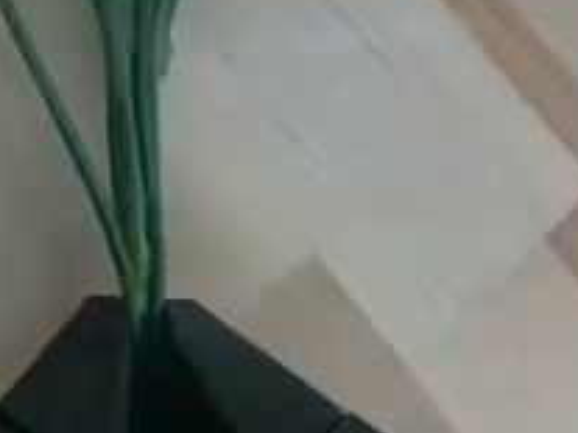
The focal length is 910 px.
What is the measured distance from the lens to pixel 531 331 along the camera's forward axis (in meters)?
0.14

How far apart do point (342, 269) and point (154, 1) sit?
0.05m

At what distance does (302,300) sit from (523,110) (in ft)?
0.17

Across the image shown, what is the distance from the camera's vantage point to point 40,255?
11.5 cm

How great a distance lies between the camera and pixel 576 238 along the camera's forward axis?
153 mm

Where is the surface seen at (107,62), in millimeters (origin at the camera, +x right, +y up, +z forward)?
(-25, 21, 122)

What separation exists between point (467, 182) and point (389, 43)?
0.080ft

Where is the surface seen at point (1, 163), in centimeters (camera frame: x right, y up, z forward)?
(-3.8, 0.7, 11.6)

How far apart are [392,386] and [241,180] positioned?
0.115 ft

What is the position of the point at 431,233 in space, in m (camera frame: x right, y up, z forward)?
(0.020, -0.002, 0.142)

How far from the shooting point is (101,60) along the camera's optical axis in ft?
0.41

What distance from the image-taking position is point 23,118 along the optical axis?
11.8 centimetres

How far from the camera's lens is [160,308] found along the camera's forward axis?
0.365ft

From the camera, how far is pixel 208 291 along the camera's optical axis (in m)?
0.12

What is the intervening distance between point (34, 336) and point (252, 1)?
5.9 cm

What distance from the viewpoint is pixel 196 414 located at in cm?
8.7

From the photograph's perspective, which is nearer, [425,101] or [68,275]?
[68,275]

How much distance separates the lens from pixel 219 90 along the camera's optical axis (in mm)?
133

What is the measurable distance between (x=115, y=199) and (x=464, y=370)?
5.5 cm
